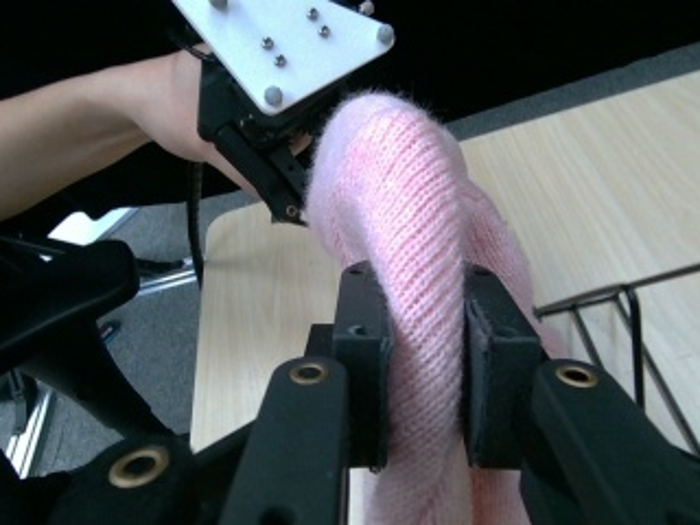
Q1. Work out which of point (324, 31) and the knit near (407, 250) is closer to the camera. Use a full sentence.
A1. Comparing point (324, 31) and the knit near (407, 250), the smaller distance from the camera belongs to the knit near (407, 250).

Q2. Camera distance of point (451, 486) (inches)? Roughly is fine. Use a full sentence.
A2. From where the picture was taken, point (451, 486) is about 3 inches away.

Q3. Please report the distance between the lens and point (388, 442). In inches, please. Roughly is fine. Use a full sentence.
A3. The photo places point (388, 442) at a depth of 3 inches.

